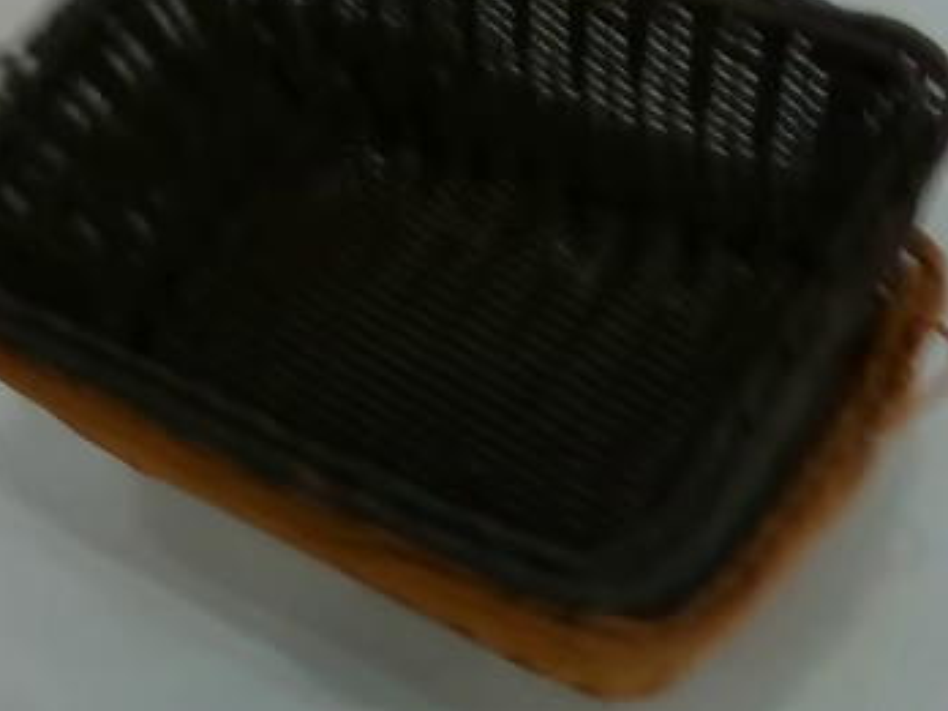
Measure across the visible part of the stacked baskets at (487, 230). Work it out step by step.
Actual span ~ 30.5 cm
Endpoints: (57, 9), (886, 435)
Span in the image = sqrt((886 - 57)**2 + (435 - 9)**2) = 932 px
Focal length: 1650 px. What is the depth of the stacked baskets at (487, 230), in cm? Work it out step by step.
Distance from the camera = focal length * actual span / span in the image = 1650 * 30.5 / 932 = 54.0 cm
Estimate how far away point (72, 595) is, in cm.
57.5
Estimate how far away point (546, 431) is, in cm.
56.0
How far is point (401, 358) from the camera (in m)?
0.582
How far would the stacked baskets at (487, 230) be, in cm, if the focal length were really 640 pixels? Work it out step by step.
Distance from the camera = focal length * actual span / span in the image = 640 * 30.5 / 932 = 20.9 cm
